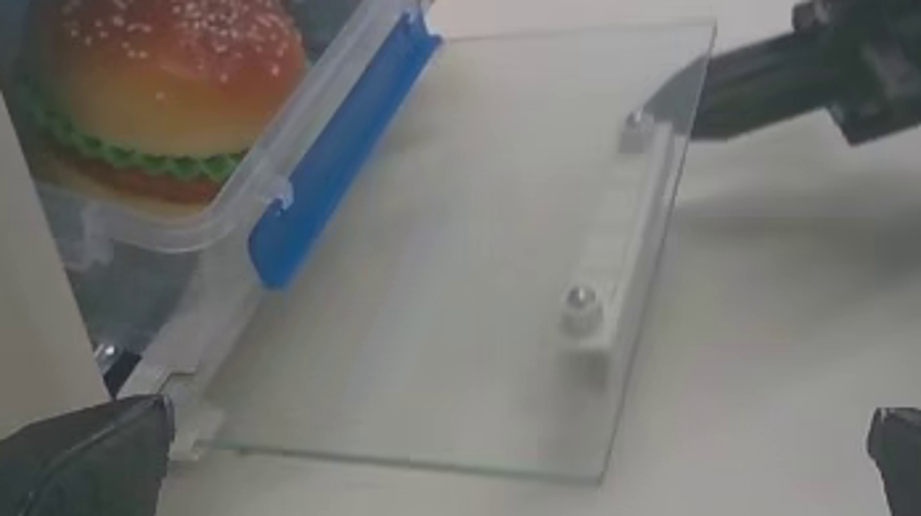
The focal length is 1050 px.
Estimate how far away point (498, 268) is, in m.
0.380
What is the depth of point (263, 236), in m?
0.303
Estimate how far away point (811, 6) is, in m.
0.373
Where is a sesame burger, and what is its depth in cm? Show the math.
Position in the image: (168, 54)
Edges: (28, 35), (277, 107)
Size in the image = √((277 - 28)² + (107 - 35)²) = 259 px
True size ≈ 7.3 cm
Depth = focal length × true size / size in the image = 1050 × 7.3 / 259 = 29.6 cm
